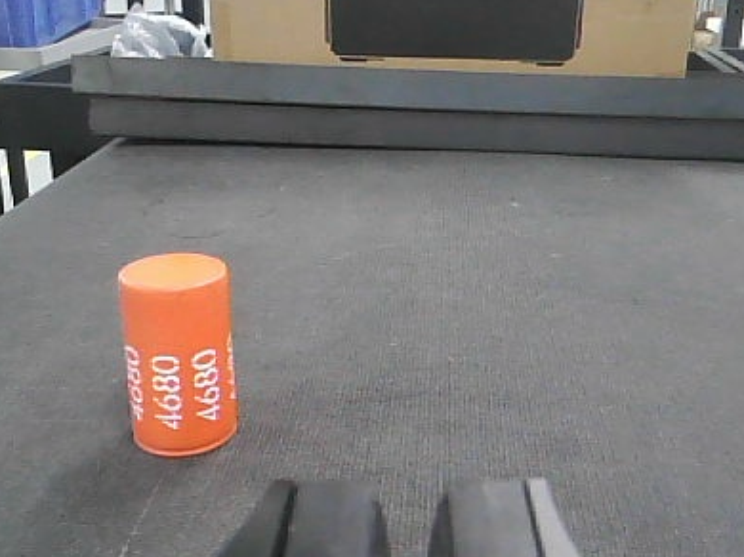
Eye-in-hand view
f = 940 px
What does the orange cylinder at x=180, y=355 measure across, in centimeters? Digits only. 4.4
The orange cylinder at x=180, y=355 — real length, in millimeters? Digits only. 90
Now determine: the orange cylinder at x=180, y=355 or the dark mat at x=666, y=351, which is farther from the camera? dark mat
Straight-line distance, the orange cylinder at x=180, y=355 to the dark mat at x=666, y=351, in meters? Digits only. 0.270
